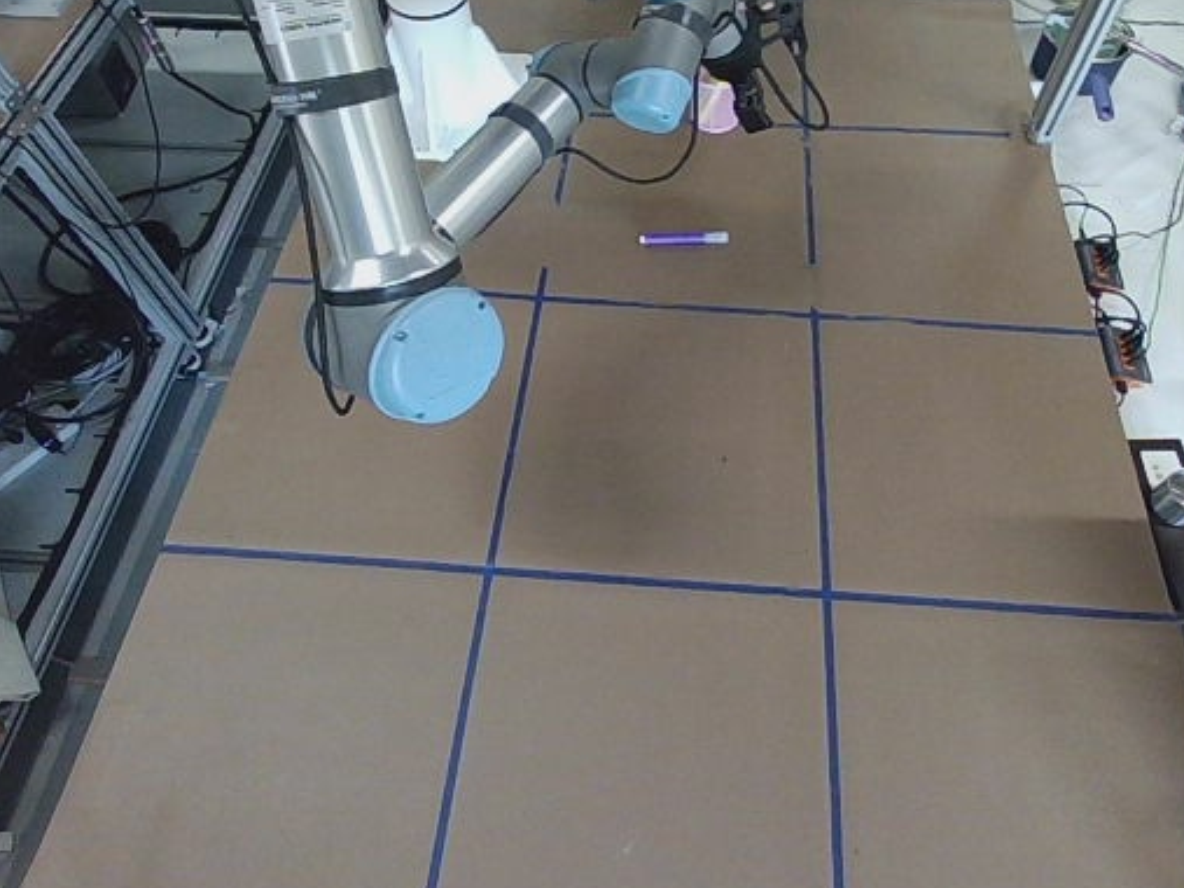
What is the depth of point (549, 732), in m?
0.924
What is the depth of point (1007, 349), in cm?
121.1
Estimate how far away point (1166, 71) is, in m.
1.704
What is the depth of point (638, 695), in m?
0.945
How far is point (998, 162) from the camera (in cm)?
142.1
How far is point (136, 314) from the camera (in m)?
2.009
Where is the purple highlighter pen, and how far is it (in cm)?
(699, 239), 131.8 cm
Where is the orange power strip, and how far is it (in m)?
(1101, 262), 1.375 m
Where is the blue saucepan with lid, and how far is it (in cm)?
(1117, 43), 163.0 cm
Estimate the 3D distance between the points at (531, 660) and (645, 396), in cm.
36.5
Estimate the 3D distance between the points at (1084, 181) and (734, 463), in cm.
91.1
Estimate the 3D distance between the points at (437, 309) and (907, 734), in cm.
67.5
